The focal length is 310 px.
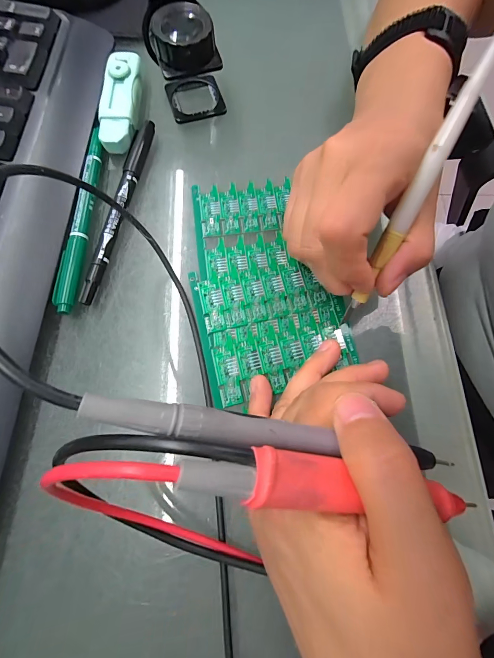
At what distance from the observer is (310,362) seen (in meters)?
0.169

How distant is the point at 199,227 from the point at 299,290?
80 mm

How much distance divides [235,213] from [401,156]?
0.365 ft

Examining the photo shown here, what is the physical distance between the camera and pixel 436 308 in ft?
0.639

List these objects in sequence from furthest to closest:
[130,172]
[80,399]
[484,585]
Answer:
[130,172]
[484,585]
[80,399]

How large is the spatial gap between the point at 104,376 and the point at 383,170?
176mm

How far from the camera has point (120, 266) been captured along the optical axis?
203 millimetres

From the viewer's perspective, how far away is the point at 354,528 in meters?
0.094

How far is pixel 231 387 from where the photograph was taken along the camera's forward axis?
179 millimetres

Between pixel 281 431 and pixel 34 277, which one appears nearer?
pixel 281 431

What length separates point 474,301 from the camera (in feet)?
0.893

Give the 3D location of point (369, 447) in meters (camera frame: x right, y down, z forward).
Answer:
(0.036, 0.034, 0.091)

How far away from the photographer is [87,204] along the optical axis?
0.206 metres

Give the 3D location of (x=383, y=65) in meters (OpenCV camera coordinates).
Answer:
(0.087, -0.167, 0.185)

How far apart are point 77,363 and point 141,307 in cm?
4.8

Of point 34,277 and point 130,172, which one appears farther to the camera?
point 130,172

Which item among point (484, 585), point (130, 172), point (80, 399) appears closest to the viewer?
point (80, 399)

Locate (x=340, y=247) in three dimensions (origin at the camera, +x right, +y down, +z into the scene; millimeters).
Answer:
(41, -36, 132)

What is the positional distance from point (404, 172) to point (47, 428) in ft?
0.714

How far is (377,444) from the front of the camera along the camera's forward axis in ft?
0.299

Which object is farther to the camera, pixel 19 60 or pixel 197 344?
pixel 19 60

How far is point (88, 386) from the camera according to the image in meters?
0.181

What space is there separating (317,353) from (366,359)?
0.036 meters
